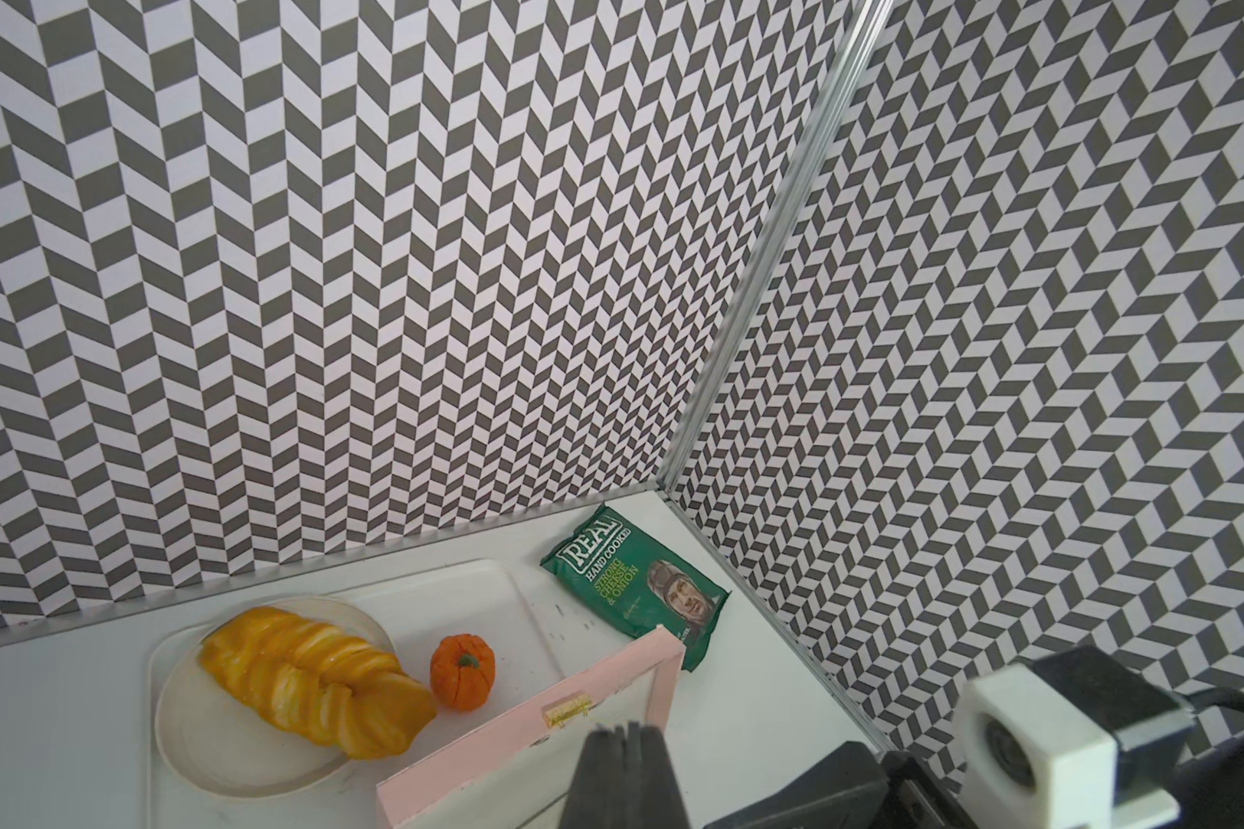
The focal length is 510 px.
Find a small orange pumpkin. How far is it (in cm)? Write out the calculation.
Pixel: (464, 670)
Edges: (430, 673), (495, 673)
Apparent span = 495 - 430 = 65 px
Actual span: about 6.9 cm
Depth = focal length * actual span / apparent span = 510 * 6.9 / 65 = 54.1 cm
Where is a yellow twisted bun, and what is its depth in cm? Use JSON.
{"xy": [322, 690], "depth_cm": 46.7}
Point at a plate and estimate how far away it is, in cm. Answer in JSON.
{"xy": [192, 724], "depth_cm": 48.0}
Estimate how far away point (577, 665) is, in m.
0.666
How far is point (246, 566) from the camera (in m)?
0.630
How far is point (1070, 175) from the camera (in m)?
0.526
